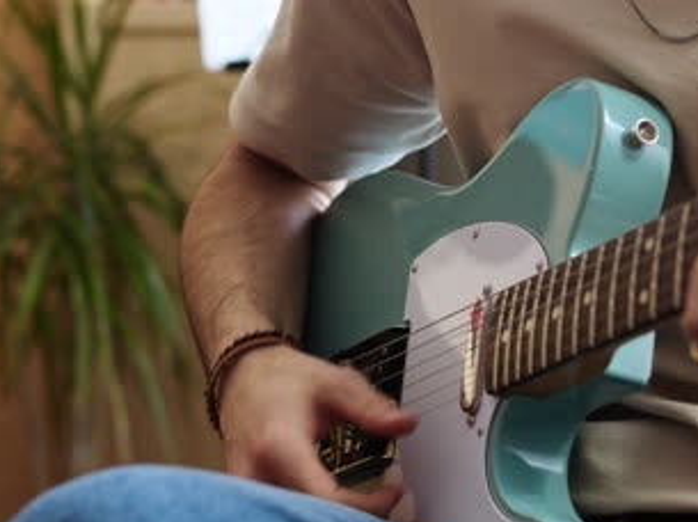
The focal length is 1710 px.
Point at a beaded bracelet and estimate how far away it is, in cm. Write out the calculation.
Position in the image: (232, 360)
Opposite edges: (207, 401), (268, 330)
Size in pixels = √((268 - 207)² + (401 - 330)²) = 94 px
True size ≈ 6.3 cm
Distance from the camera = focal length · true size / size in pixels = 1710 · 6.3 / 94 = 114.6 cm
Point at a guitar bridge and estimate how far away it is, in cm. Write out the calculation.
Position in the image: (351, 438)
Opposite edges: (346, 484), (390, 328)
Size in pixels = √((390 - 346)² + (484 - 328)²) = 162 px
True size ≈ 10.2 cm
Distance from the camera = focal length · true size / size in pixels = 1710 · 10.2 / 162 = 107.7 cm
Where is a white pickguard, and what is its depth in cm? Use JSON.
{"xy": [440, 392], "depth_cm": 102.0}
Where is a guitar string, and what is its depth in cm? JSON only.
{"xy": [625, 248], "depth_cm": 88.1}
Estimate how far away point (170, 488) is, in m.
0.82
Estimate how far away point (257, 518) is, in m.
0.83
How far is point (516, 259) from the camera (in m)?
0.99
